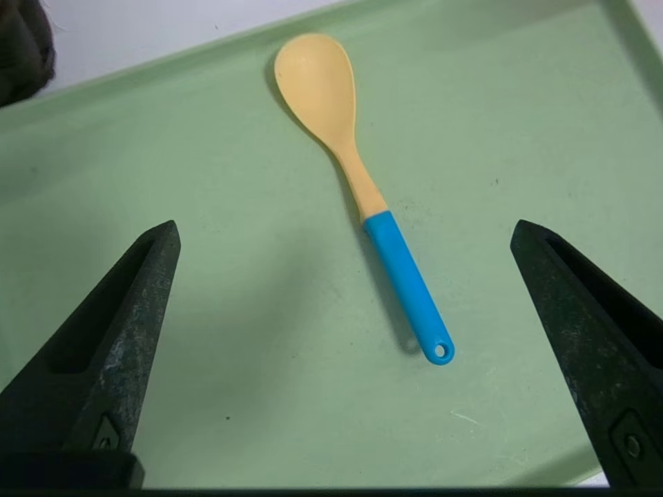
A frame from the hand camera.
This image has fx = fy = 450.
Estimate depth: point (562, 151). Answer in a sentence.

Its depth is about 258 millimeters.

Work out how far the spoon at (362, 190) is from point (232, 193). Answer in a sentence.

It's about 68 millimeters.

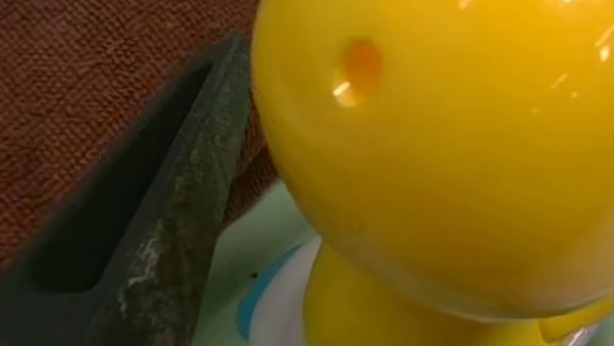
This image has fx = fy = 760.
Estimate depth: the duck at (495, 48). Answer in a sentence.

Its depth is about 62 millimeters.

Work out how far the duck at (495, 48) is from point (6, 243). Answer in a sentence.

It's about 91 millimeters.

